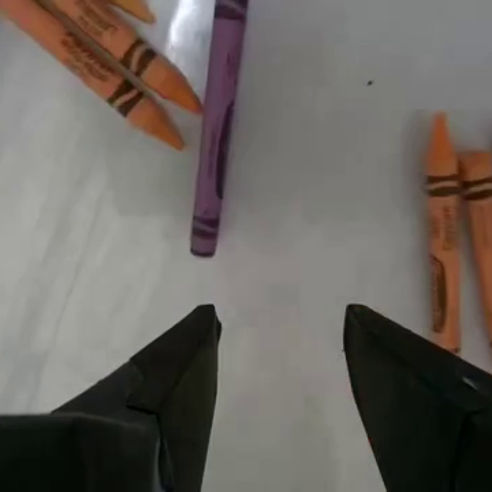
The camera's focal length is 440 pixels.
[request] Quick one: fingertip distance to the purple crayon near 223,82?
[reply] roughly 2.5 in
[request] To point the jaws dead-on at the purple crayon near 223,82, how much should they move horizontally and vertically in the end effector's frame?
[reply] left: 0.6 in, then up: 2.2 in
